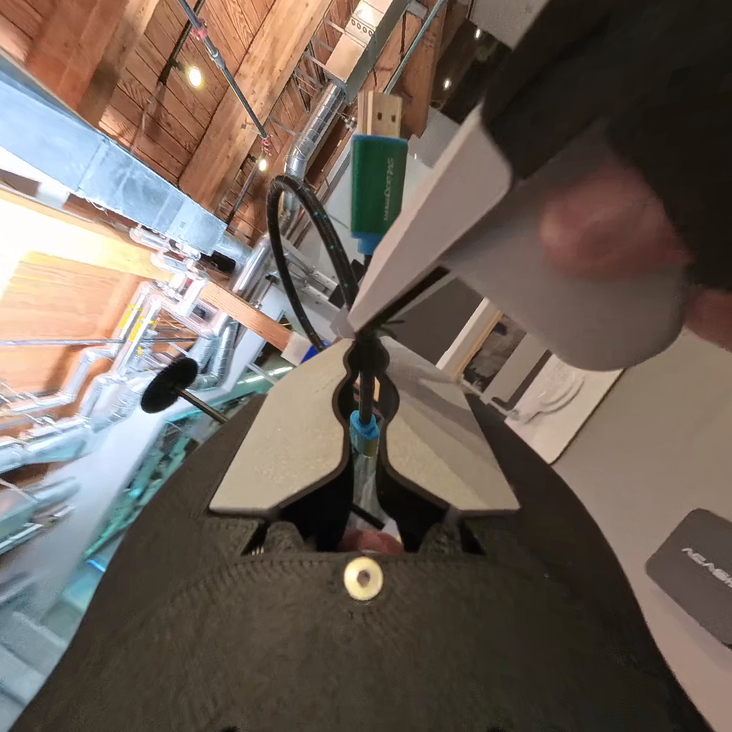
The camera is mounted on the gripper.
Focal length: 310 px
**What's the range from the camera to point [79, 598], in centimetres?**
The camera is 387.7 centimetres from point [79, 598].

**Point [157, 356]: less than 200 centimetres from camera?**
nope

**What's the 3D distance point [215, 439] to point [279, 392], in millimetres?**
Somewhere around 23 millimetres.

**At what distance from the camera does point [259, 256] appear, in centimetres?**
312.8 centimetres or so.

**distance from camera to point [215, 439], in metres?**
Maybe 0.078 metres.

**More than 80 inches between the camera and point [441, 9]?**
yep

